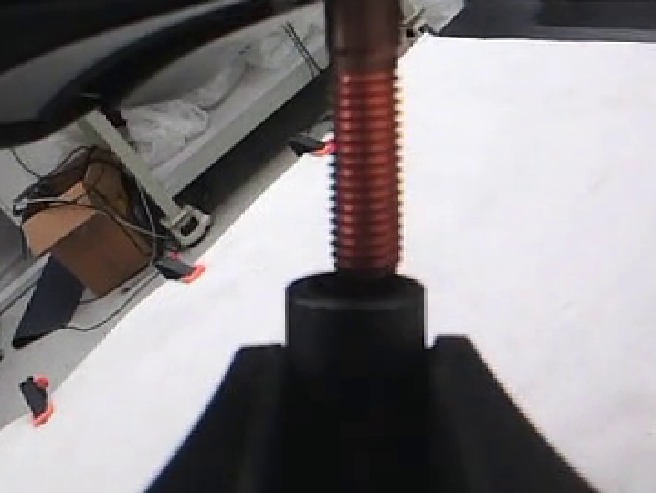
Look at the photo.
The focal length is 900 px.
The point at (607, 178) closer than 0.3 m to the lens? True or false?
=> False
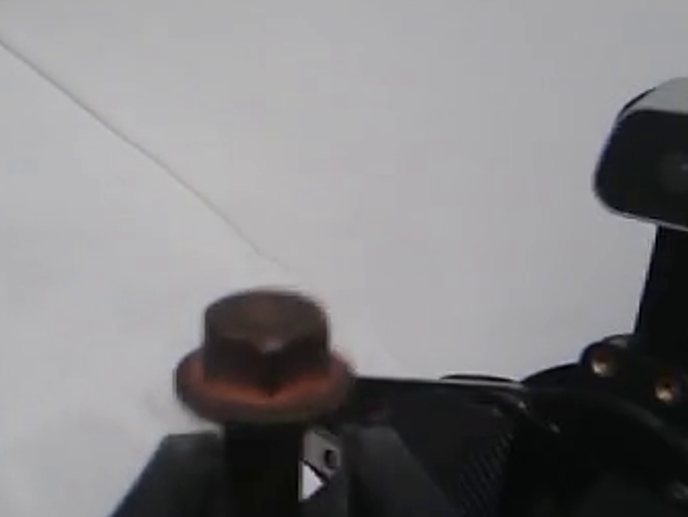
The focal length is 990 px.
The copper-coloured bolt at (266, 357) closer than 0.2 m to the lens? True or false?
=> True
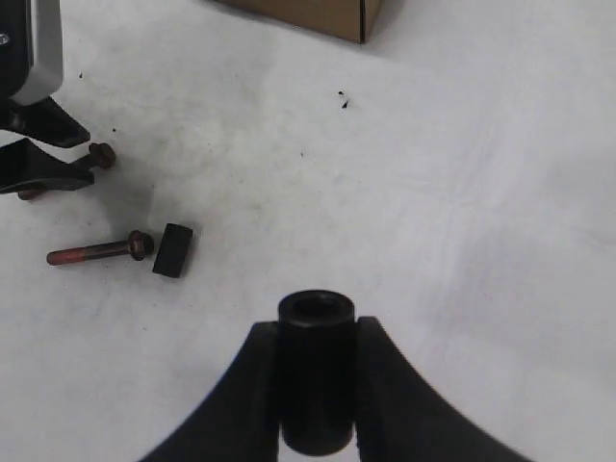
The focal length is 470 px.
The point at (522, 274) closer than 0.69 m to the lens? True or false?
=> True
